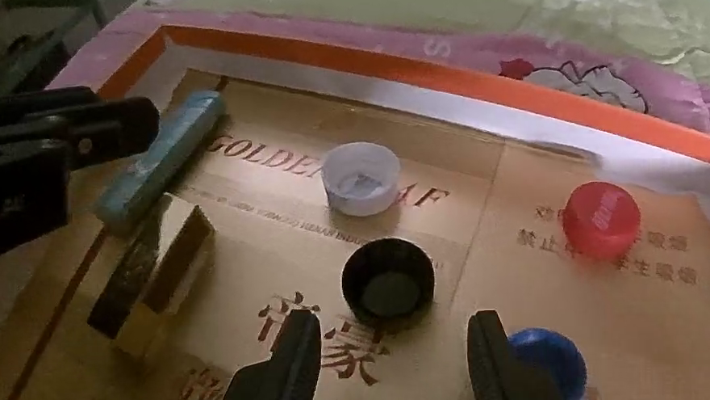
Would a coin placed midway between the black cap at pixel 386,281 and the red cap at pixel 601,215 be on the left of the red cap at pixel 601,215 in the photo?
Yes
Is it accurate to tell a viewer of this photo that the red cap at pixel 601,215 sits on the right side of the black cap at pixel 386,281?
Yes
